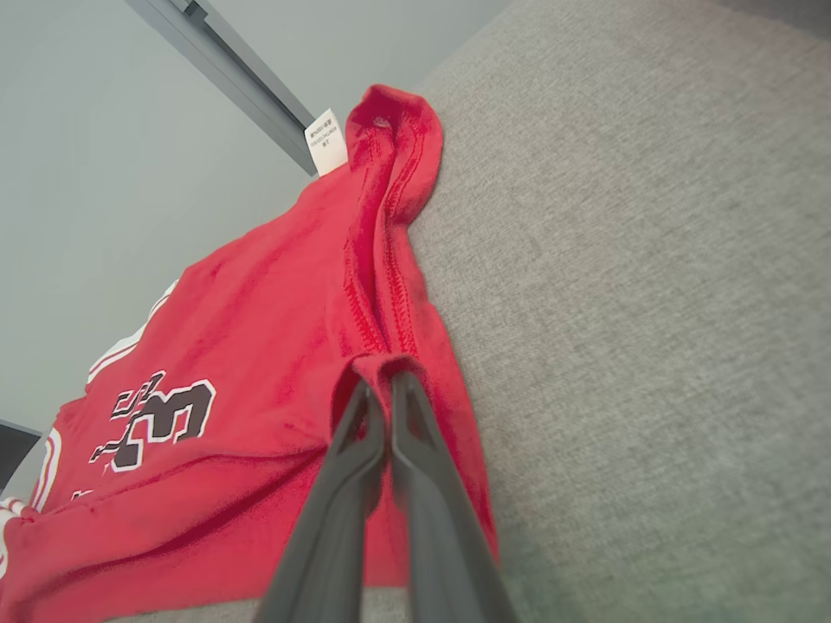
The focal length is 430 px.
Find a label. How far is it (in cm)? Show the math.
Pixel: (324, 131)
Edges: (317, 119), (335, 167)
Span in the image = sqrt((335 - 317)^2 + (167 - 119)^2) = 51 px
True span: about 3.1 cm
Depth = focal length * true span / span in the image = 430 * 3.1 / 51 = 26.1 cm
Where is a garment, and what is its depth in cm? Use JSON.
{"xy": [151, 529], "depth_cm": 17.2}
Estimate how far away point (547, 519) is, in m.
0.097
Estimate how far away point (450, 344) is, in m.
0.135
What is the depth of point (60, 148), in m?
0.591
